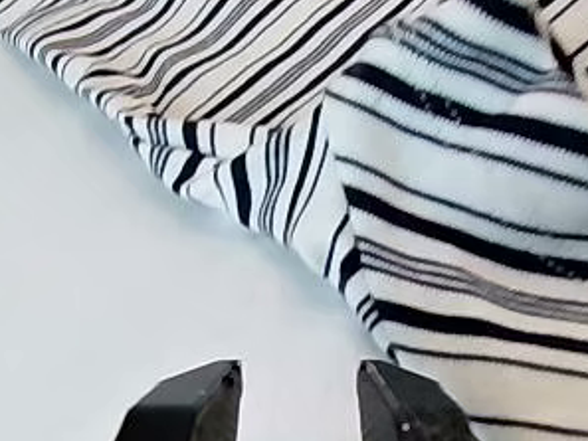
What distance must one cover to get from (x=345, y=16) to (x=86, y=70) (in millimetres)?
90

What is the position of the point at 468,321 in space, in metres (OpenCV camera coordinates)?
(0.034, 0.019, 0.115)

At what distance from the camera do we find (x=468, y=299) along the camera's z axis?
11.6 cm

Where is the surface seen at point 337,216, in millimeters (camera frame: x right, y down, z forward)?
(10, -1, 133)

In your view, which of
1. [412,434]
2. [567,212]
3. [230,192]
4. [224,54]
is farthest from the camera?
[224,54]

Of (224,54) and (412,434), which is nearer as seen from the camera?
(412,434)

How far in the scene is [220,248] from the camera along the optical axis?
15.4cm

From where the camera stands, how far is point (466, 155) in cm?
12.3

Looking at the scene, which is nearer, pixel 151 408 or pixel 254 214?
pixel 151 408

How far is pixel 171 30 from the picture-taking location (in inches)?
9.00

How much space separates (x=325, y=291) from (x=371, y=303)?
0.047 feet

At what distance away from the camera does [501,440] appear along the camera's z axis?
9.6cm

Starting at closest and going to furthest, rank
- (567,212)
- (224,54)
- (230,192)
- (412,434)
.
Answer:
(412,434), (567,212), (230,192), (224,54)

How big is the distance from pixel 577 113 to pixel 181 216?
0.099m

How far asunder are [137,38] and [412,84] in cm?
13.3

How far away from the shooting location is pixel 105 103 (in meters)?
0.206

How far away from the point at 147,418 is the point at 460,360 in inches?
2.47

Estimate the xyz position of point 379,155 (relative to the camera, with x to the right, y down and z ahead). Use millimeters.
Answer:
(18, -13, 132)

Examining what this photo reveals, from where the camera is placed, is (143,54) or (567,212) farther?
(143,54)

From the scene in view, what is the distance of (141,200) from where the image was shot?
0.175m

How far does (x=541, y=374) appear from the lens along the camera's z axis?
4.05 inches

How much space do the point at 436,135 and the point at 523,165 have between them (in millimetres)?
19

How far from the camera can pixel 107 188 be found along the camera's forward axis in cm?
18.2
